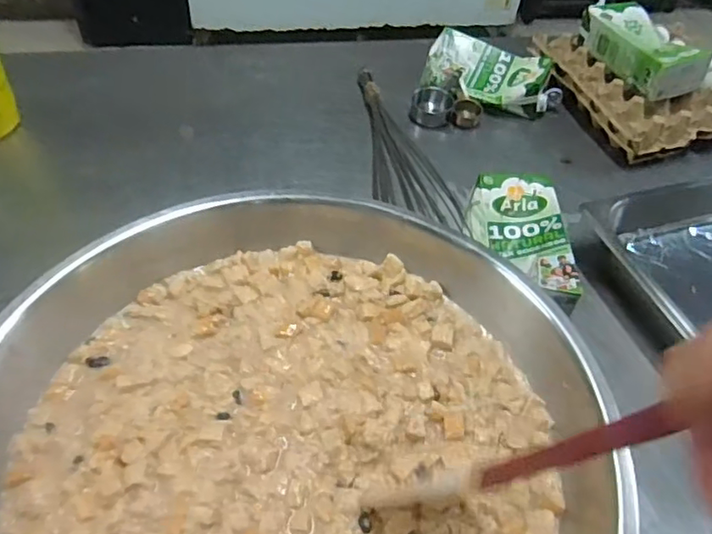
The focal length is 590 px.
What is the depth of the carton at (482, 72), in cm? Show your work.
Edges: (427, 54), (560, 96)
Actual size ≈ 21.7 cm
Size in the image = √((560 - 427)² + (96 - 54)²) = 139 px
Depth = focal length · actual size / size in the image = 590 · 21.7 / 139 = 92.1 cm
